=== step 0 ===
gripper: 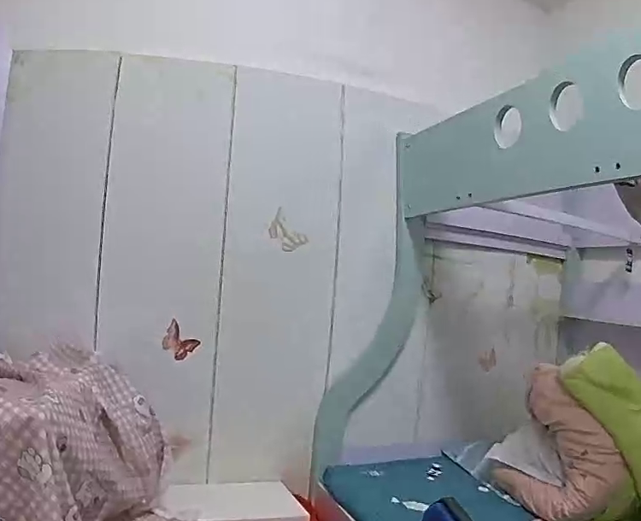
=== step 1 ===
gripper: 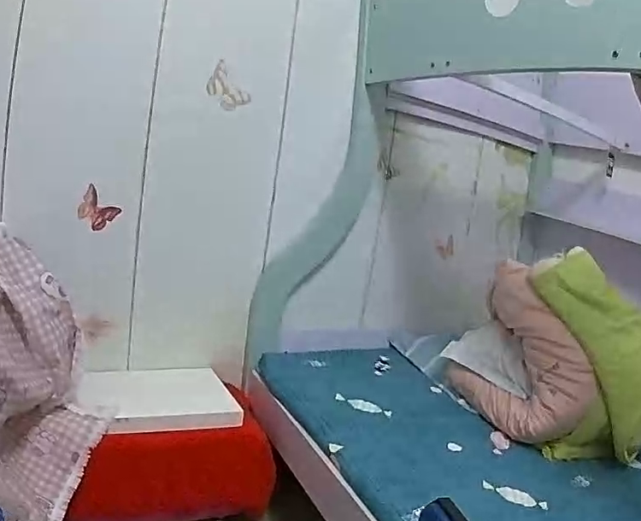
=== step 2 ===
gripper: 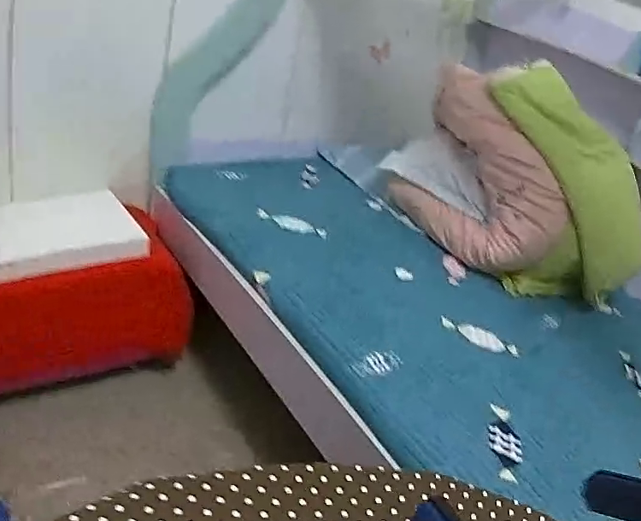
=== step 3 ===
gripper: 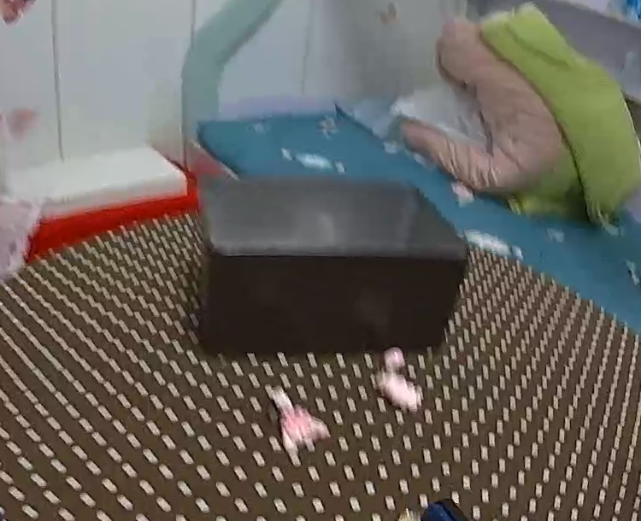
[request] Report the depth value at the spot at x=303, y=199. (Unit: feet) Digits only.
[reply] 1
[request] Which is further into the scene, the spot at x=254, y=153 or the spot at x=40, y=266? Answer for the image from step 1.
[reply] spot at x=254, y=153
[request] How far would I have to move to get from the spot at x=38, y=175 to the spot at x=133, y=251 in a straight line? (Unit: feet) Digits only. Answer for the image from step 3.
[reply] 4
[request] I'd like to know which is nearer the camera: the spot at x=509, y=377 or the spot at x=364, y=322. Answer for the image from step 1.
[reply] spot at x=509, y=377
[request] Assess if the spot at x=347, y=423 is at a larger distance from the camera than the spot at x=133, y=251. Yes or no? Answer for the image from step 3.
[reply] No
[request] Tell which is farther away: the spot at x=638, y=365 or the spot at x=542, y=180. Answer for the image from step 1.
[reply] spot at x=542, y=180
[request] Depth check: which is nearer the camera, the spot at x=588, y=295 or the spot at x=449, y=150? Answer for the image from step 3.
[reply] spot at x=588, y=295
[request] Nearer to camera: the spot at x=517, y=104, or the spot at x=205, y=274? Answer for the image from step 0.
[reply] spot at x=517, y=104
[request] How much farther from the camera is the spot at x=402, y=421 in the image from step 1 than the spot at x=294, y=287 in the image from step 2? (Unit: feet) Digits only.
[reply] 1
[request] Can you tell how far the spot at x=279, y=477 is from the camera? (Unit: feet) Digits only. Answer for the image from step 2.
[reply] 1
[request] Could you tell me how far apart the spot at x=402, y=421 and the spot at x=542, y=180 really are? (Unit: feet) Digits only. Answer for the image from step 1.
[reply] 4
